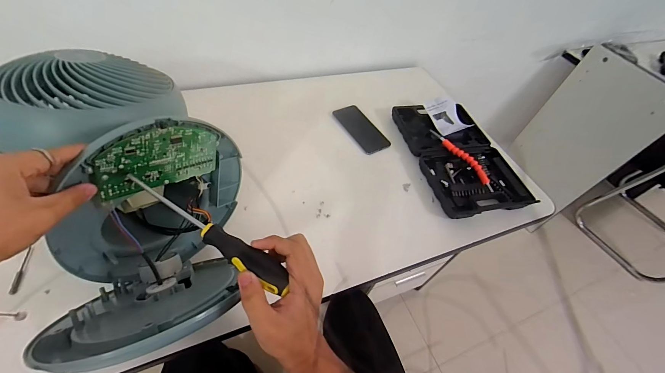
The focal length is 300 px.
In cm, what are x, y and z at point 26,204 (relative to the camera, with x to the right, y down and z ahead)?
(-26.2, 1.5, 25.4)

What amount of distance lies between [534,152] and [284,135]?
1193 mm

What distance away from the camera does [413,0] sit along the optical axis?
3.018ft

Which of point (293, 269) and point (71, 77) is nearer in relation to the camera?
point (293, 269)

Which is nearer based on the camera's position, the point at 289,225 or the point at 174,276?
the point at 174,276

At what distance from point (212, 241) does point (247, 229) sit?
0.233m

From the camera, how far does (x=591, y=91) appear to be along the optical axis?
3.660ft

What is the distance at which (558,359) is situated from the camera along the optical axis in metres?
0.984

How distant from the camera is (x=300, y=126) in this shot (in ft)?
2.410

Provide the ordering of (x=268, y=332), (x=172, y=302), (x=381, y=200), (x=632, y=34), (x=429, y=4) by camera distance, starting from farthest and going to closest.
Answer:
(x=632, y=34) → (x=429, y=4) → (x=381, y=200) → (x=172, y=302) → (x=268, y=332)

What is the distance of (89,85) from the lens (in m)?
0.384

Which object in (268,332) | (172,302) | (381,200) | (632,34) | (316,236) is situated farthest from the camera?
(632,34)

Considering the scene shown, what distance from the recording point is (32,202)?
25.9cm

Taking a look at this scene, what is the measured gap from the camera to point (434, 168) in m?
0.672

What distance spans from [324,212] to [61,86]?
42.2 centimetres

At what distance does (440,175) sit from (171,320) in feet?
1.855

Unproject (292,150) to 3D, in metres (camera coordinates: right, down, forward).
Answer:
(-0.093, -0.082, 0.684)

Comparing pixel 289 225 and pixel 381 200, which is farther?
pixel 381 200

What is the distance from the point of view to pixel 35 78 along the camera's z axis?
36.8 centimetres

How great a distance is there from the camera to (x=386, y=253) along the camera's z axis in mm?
542

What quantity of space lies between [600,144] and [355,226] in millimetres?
1076

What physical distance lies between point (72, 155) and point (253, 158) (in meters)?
0.389

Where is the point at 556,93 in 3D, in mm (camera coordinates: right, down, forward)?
(898, -376, 1193)
